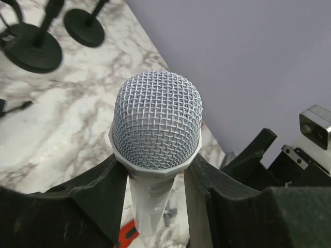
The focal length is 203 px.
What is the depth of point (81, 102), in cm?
45.0
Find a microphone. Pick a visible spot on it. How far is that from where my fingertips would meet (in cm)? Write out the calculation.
Where the fingertips would meet: pixel (158, 152), depth ≈ 14.9 cm
Microphone: pixel (156, 121), depth ≈ 9.1 cm
Ahead = object depth - fingertip depth = 9.1 - 14.9 = -5.8 cm
Right of the fingertips ≈ 0.2 cm
Down from the fingertips ≈ -2.1 cm
Total distance = sqrt(ahead^2 + right^2 + down^2) = sqrt((-5.8)^2 + 0.2^2 + (-2.1)^2) = 6.2 cm
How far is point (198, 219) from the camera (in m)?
0.087
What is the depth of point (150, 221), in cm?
17.9
